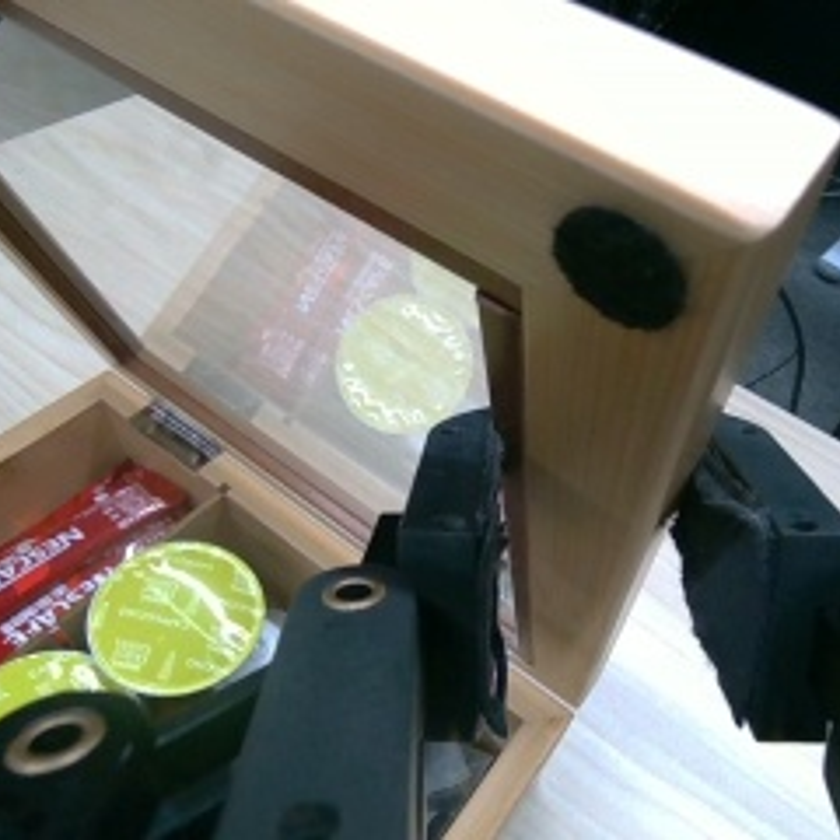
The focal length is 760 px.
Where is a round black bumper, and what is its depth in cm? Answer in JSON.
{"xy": [621, 267], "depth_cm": 6.2}
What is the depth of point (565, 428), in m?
0.083
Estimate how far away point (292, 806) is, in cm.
4.8
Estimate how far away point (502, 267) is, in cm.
7.1
